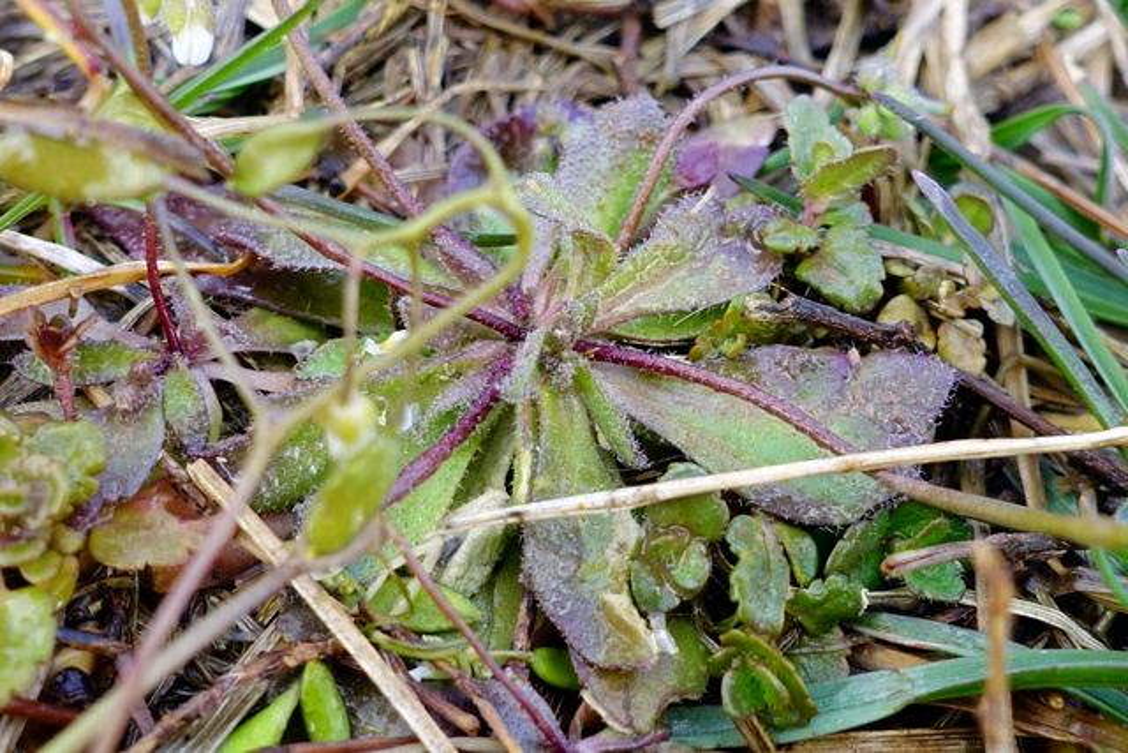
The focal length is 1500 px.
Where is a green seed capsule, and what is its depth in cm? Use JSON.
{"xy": [351, 494], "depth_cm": 5.4}
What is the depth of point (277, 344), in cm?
7.5
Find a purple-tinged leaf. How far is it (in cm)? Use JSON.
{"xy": [769, 441], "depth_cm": 7.2}
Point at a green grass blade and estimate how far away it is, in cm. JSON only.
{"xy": [1023, 304], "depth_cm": 7.2}
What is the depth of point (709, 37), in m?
0.093
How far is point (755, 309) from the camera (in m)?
0.074
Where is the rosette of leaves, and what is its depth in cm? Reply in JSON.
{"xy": [600, 401], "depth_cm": 7.2}
